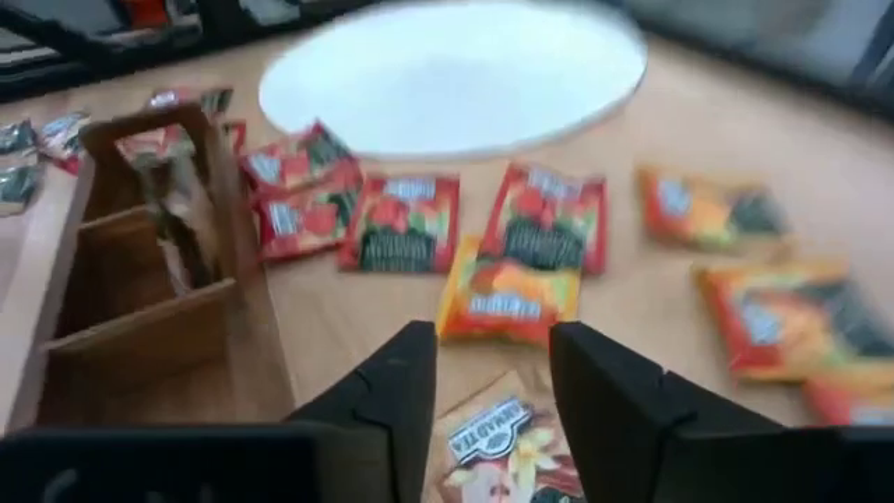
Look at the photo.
Pointing the fingers straight at the pale sachet seen at <497, 440> calls for a shift of 0.8 centimetres right and 7.1 centimetres down.
Counting only the direction the gripper points, the pale sachet seen at <497, 440> is ahead of the jaw tips by 3.9 centimetres.
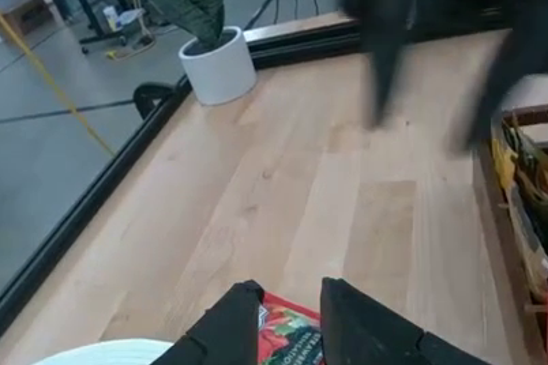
Pointing the fingers straight at the red sachet seen at <291, 364> calls for a shift of 1.9 centimetres right and 13.0 centimetres down.
Counting only the direction the gripper points, the red sachet seen at <291, 364> is ahead of the jaw tips by 13.4 centimetres.
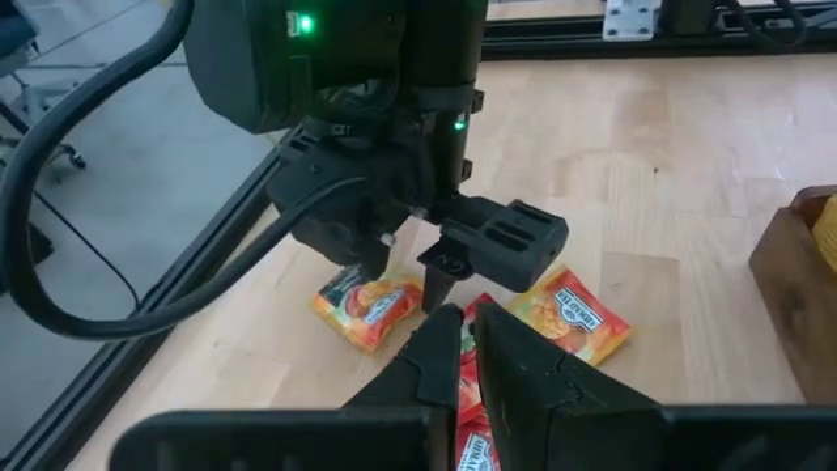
Pointing the fingers straight at the red sachet seen at <478, 444> calls for a shift of 1.9 centimetres right and 11.9 centimetres down.
Counting only the direction the gripper points, the red sachet seen at <478, 444> is ahead of the jaw tips by 7.3 centimetres.
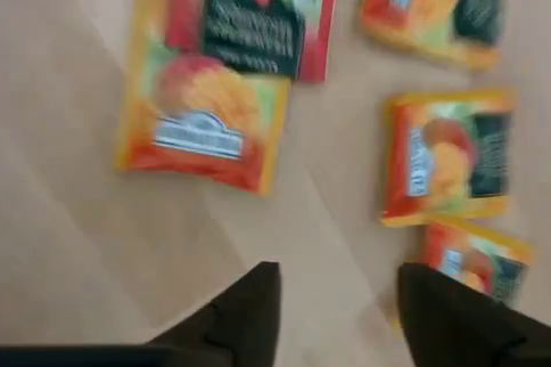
Pointing the fingers straight at the sachets seen at <445, 154> calls for a shift of 5.9 centimetres right and 1.7 centimetres up.
Counting only the direction the gripper points, the sachets seen at <445, 154> is ahead of the jaw tips by 8.2 centimetres.
